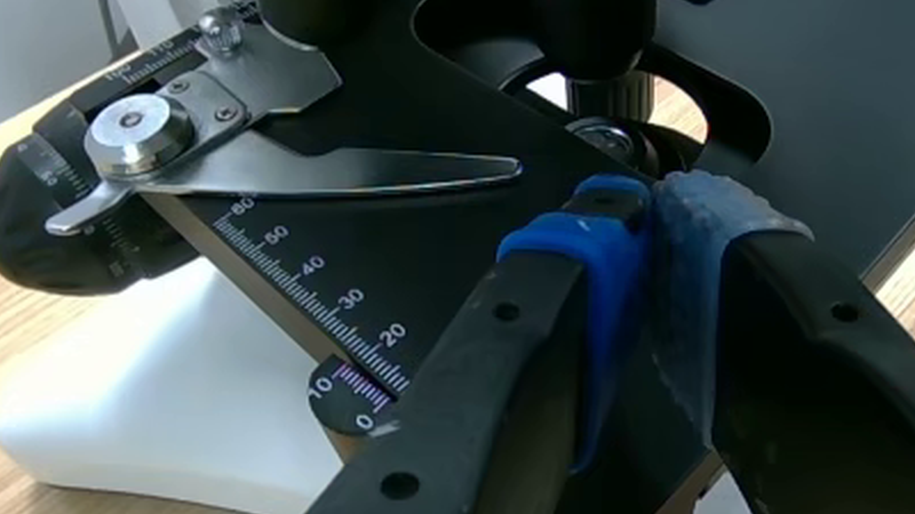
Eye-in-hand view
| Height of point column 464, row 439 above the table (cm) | 22.7 |
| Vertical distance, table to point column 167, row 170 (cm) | 18.7 |
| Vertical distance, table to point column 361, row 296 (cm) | 18.6 |
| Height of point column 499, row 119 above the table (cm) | 18.6 |
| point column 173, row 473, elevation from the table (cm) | 3.7 |
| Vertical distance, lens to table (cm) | 29.3 |
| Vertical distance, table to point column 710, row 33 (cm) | 18.5 |
